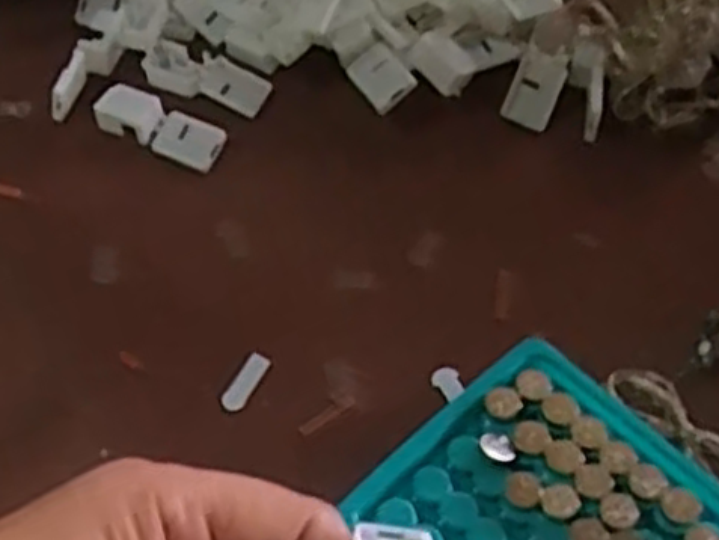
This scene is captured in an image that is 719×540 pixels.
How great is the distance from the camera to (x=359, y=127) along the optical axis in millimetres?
427

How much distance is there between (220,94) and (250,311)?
0.367 feet

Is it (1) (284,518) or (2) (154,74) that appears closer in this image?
(1) (284,518)

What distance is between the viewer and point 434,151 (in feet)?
1.40

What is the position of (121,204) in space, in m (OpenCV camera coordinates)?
(-0.097, -0.027, 0.410)

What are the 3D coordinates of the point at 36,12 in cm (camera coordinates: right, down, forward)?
(-14.9, -11.9, 46.8)

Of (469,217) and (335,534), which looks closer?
(335,534)

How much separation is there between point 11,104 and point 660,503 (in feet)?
1.01

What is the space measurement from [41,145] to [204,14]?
0.09 metres

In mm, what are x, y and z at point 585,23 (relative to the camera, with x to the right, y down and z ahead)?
(96, -105, 443)

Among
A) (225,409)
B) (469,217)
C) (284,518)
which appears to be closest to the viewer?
(284,518)

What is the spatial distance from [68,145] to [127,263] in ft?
0.23

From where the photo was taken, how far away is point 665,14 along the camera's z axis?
1.376ft

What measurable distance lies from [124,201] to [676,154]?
0.23 meters

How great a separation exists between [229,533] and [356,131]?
0.22 metres

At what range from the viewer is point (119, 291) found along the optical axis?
1.260ft

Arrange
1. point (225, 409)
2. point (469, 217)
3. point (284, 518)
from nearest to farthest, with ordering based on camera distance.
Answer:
point (284, 518) < point (225, 409) < point (469, 217)

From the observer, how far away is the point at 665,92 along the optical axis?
0.42 metres

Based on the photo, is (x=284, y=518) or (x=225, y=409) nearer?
(x=284, y=518)

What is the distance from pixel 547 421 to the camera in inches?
12.97

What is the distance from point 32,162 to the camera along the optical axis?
1.389 ft

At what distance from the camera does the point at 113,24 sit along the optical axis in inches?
17.57

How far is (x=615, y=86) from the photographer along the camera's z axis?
439 mm
